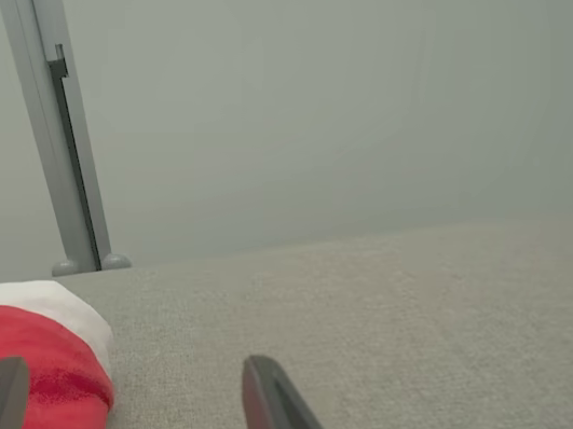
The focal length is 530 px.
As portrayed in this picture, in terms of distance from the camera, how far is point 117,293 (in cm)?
33.2

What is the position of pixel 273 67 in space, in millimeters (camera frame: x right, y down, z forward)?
(-18, -160, 651)

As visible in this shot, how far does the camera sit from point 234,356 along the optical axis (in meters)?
0.258

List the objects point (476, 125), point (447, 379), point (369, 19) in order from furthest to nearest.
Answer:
point (476, 125) → point (369, 19) → point (447, 379)

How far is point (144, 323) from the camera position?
0.291 m

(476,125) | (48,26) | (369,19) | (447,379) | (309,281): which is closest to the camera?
(447,379)

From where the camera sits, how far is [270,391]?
91 millimetres

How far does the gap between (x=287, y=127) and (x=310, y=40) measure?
0.093m

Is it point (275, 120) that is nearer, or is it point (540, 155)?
point (275, 120)

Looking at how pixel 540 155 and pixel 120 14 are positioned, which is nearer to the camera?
pixel 120 14

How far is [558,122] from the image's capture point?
0.741 metres

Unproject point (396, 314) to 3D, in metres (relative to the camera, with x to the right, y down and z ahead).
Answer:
(0.056, 0.052, 0.296)

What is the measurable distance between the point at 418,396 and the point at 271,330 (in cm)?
8.0

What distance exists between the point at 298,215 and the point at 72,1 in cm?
36.3

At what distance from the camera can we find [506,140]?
73.8 cm

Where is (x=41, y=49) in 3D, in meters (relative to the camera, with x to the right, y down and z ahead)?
(-0.271, -0.191, 0.594)

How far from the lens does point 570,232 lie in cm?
40.6

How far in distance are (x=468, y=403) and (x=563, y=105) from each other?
0.587 meters

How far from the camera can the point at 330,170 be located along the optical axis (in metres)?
0.709

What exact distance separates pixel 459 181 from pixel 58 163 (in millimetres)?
489

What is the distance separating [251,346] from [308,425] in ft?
0.608

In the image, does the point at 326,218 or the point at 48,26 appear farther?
the point at 326,218

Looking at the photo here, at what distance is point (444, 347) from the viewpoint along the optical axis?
26.7 centimetres
